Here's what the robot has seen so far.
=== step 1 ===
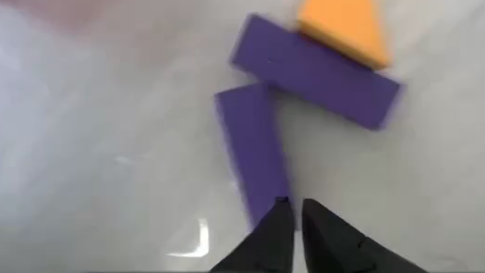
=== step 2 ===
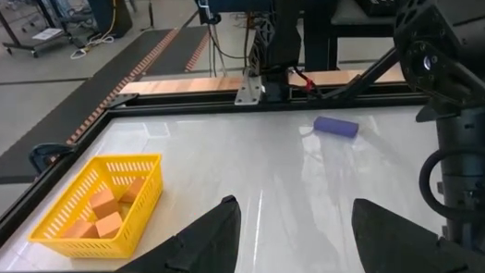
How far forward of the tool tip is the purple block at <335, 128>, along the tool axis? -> 42.8 centimeters
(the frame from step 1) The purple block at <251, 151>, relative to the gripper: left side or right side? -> left
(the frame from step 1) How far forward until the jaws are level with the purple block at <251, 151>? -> 3.8 centimeters
